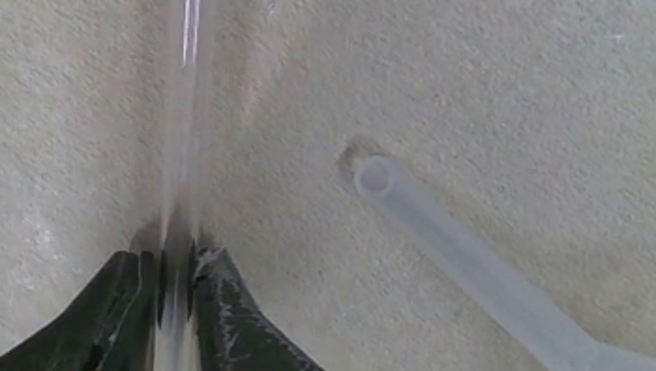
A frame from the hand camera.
What's the distance from my viewpoint to pixel (222, 242), in cm? Round it. Just the number.
15
What's the distance from my viewpoint to pixel (297, 182), in cm? Round it. Just the number.
15
What's the distance from my viewpoint to pixel (514, 156), in cm? Round it. Just the number.
15
What's the distance from my viewpoint to pixel (370, 328), in cm? Round it. Just the number.
16
What's the distance from my viewpoint to pixel (242, 255), in cm? Round it. Just the number.
15
What's the distance from my viewpoint to pixel (580, 32), in cm? Round it. Just the number.
14
camera to pixel (149, 17) distance pls
Use cm. Round it. Just the number.
13
how far is it pixel (149, 17) to pixel (580, 32)
Use cm. Round it. Just the number.
7
